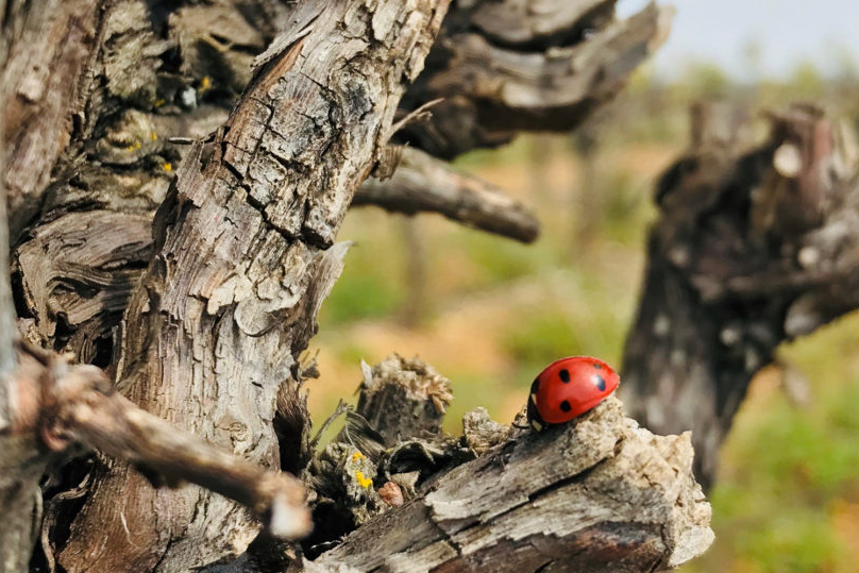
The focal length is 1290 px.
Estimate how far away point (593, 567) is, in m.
0.101
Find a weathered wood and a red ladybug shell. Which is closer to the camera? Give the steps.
Weathered wood: at (161, 448), depth ≈ 7.9 cm
Red ladybug shell: at (568, 390), depth ≈ 10.0 cm
Comparison: 7.9 < 10.0
Answer: weathered wood
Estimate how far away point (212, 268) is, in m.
0.104
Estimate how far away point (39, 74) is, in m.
0.097
